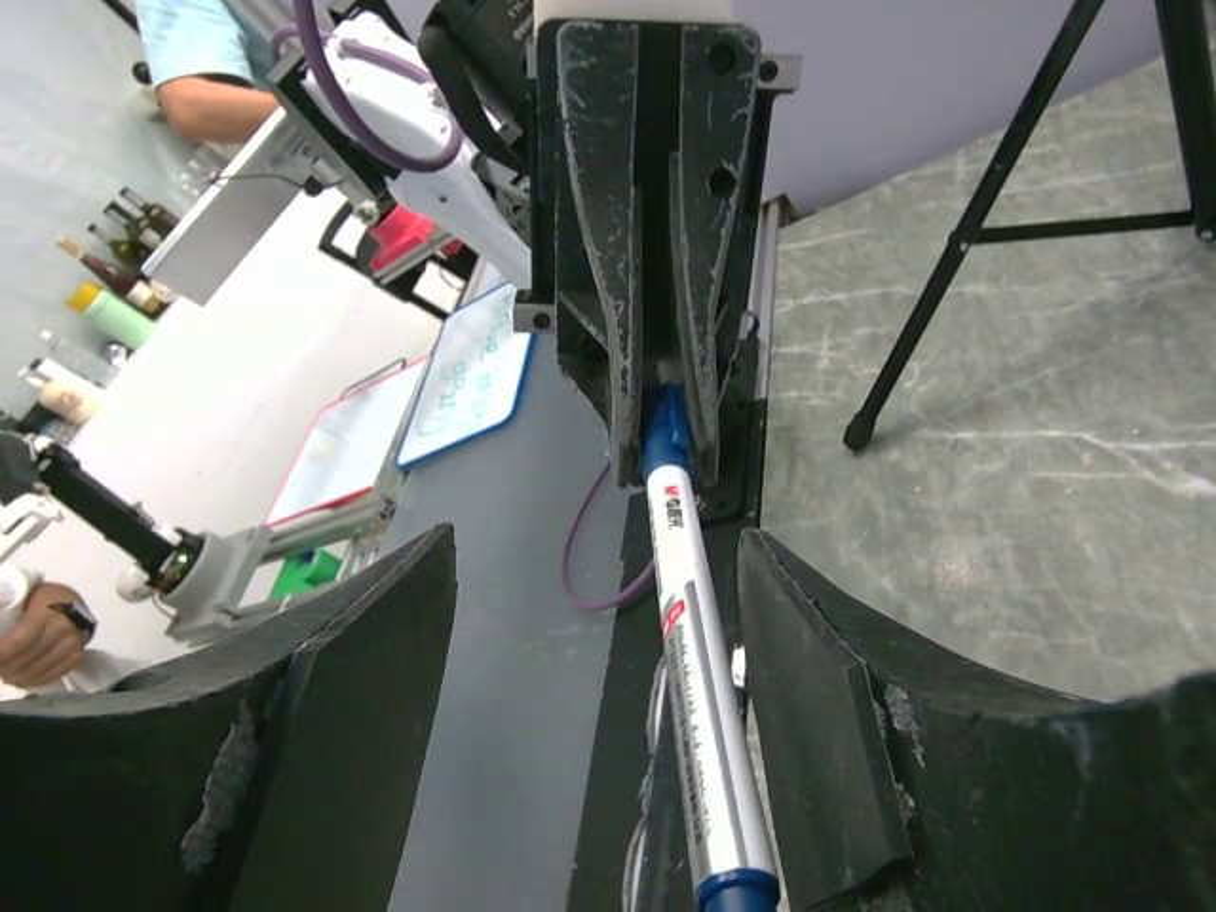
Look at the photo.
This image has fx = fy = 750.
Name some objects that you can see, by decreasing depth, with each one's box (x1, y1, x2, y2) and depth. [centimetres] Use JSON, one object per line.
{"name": "green bottle", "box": [68, 283, 156, 350], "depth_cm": 222.0}
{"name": "red framed whiteboard", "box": [264, 359, 426, 526], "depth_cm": 136.7}
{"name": "blue framed whiteboard", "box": [397, 285, 534, 467], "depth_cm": 96.4}
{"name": "green plastic block", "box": [270, 549, 342, 600], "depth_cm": 94.1}

